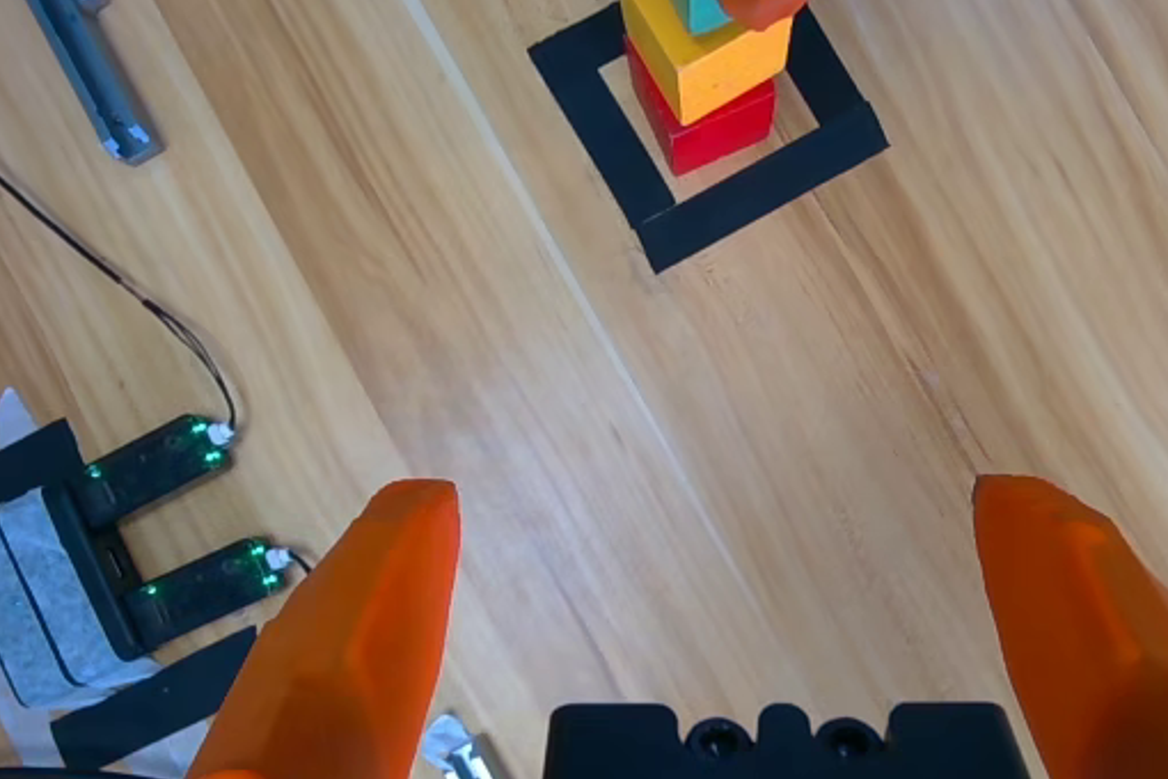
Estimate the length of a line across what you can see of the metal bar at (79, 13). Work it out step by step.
Physical span ≈ 2.7 cm
Opposite edges: (45, 32), (106, 0)
Span in the image = sqrt((106 - 45)^2 + (32 - 0)^2) = 69 px
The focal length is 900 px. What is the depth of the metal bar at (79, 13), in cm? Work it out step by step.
Depth = focal length * physical span / span in the image = 900 * 2.7 / 69 = 35.2 cm
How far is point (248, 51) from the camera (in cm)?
34.8
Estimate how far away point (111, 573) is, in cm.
33.1
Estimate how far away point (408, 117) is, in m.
0.346
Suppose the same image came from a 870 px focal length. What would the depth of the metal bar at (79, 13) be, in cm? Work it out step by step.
Depth = focal length * physical span / span in the image = 870 * 2.7 / 69 = 34.0 cm
